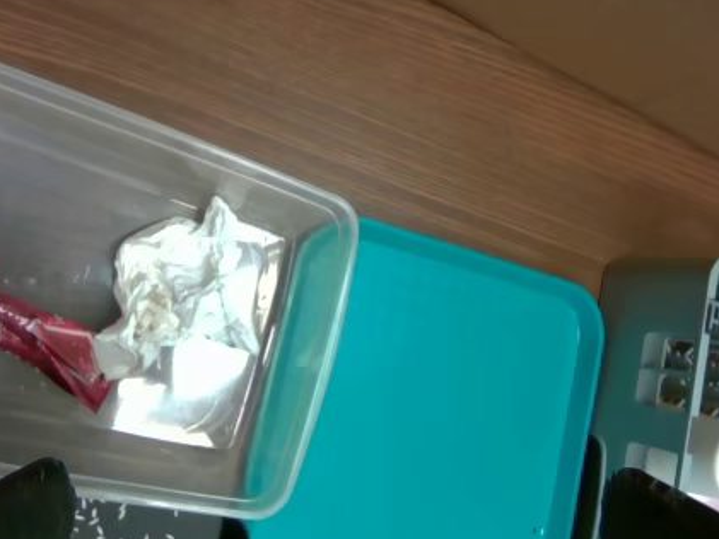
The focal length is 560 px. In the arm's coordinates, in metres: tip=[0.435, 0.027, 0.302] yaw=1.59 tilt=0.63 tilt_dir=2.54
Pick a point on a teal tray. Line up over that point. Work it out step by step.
Teal tray: pixel (427, 514)
Where the gripper would land: (163, 359)
Offset right in the image: about 0.213 m
Offset up in the image: about -0.132 m
Image right, in the arm's axes = (cos(yaw), sin(yaw)) = (cos(1.59), sin(1.59)) = (-0.019, 1.000)
Image up, in the arm's axes = (-sin(yaw), cos(yaw)) = (-1.000, -0.019)
Move = offset right * image right + offset up * image up = 0.213 * (-0.019, 1.000) + (-0.132) * (-1.000, -0.019) = (0.128, 0.216) m
Goal = tip + move = (0.435, 0.027) + (0.128, 0.216) = (0.563, 0.243) m
Distance to move = sqrt(0.128^2 + 0.216^2) = 0.251 m
Already lined up (within 0.02 m)? 0.251 >= 0.02, so no
